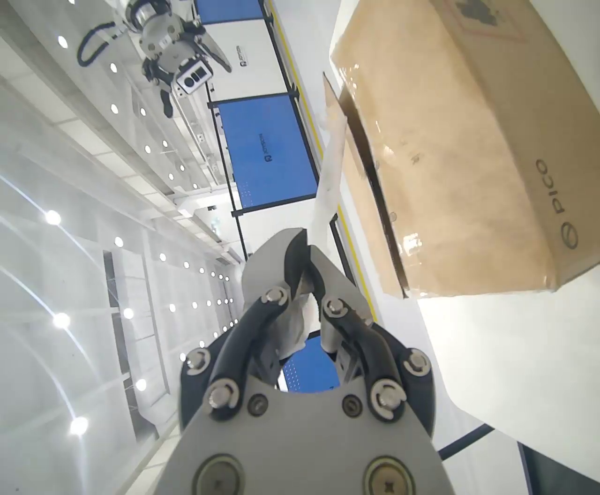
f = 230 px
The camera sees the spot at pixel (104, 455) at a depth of 3.42 m.
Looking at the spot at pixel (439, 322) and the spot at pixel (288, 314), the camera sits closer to the spot at pixel (288, 314).
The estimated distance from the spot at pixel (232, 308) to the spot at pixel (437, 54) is 7.91 m.
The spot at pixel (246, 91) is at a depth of 2.70 m.
